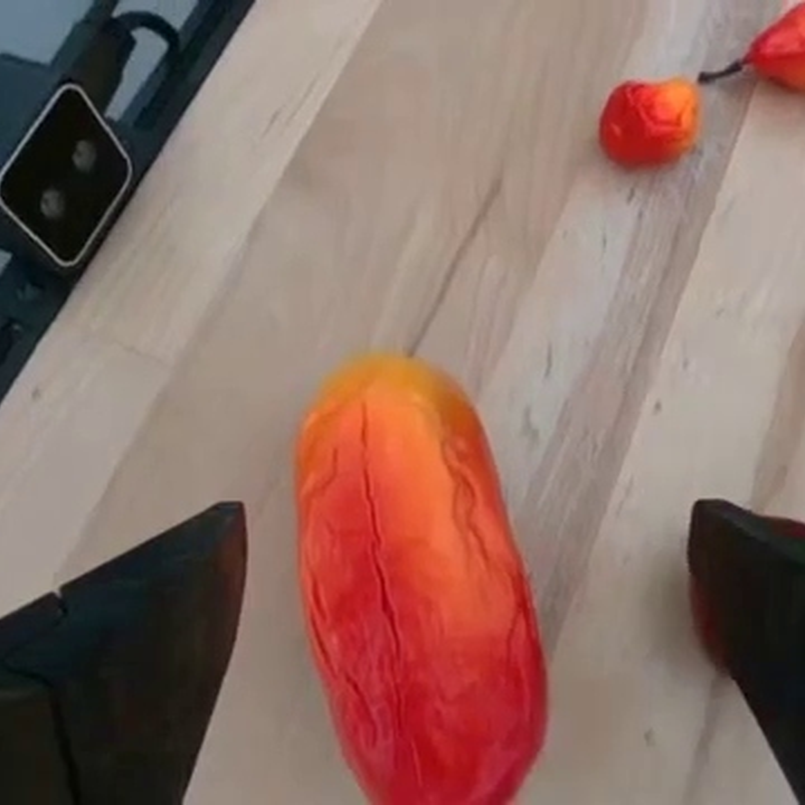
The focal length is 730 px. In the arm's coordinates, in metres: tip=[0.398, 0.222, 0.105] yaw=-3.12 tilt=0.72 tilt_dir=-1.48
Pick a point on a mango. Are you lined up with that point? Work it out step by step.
Mango: at (417, 584)
Where the gripper would land if lowered vertically: (459, 577)
Offset right in the image ≈ -0.009 m
Offset up in the image ≈ -0.001 m
Image right, in the arm's axes = (cos(yaw), sin(yaw)) = (cos(-3.12), sin(-3.12)) = (-1.000, -0.022)
Image up, in the arm's axes = (-sin(yaw), cos(yaw)) = (0.022, -1.000)
Move = offset right × image right + offset up × image up = -0.009 × (-1.000, -0.022) + (-0.001) × (0.022, -1.000) = (0.009, 0.001) m
Goal = tip + move = (0.398, 0.222) + (0.009, 0.001) = (0.407, 0.223) m
Distance to move = √(0.009² + 0.001²) = 0.009 m
Lined up (within 0.02 m)? 0.009 < 0.02, so yes
